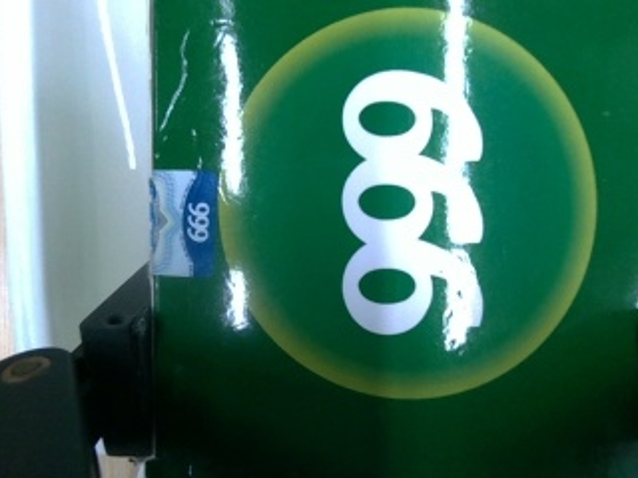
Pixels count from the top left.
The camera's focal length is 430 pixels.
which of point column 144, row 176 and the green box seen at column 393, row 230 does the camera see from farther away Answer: Point column 144, row 176, I'd say.
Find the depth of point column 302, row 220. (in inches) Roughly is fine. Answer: 3 inches or so.
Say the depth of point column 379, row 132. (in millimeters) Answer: 69 millimeters, roughly.
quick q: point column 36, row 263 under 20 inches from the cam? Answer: yes
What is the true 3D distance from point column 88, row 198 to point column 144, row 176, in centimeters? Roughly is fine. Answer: It comes to 3 centimeters.
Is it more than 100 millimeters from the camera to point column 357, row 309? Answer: no
